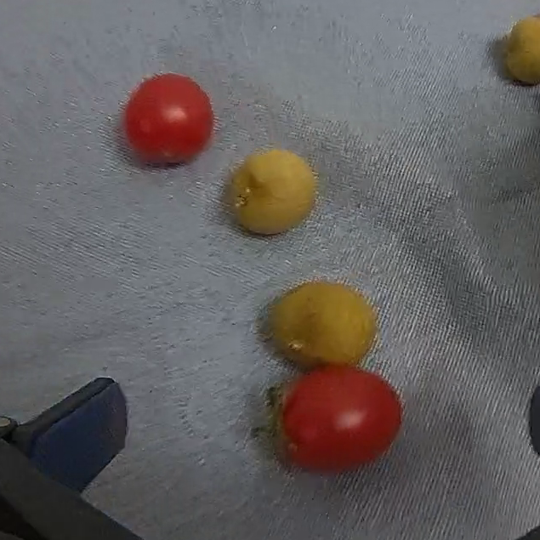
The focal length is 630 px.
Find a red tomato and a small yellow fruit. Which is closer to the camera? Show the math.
Red tomato: at (167, 116), depth ≈ 19.9 cm
Small yellow fruit: at (318, 323), depth ≈ 16.9 cm
Comparison: 16.9 < 19.9
Closer to the camera: small yellow fruit
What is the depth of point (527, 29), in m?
0.237
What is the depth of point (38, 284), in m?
0.186
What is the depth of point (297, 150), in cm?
21.2
